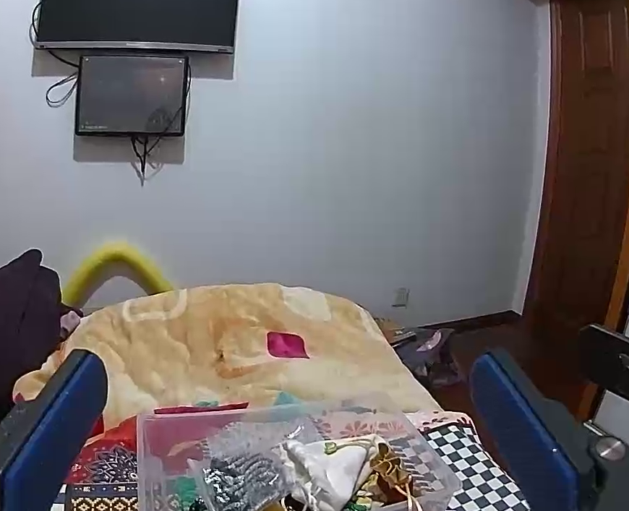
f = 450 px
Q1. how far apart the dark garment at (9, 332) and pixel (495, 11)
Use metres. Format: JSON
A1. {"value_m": 2.46}

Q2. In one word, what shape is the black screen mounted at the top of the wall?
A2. Rectangular

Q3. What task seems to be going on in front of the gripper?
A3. Small bags and pouches seem to be being sorted into or out of a clear plastic bin on a bed.

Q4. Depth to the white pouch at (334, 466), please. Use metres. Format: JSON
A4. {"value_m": 0.36}

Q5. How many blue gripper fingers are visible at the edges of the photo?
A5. There are two blue gripper fingers.

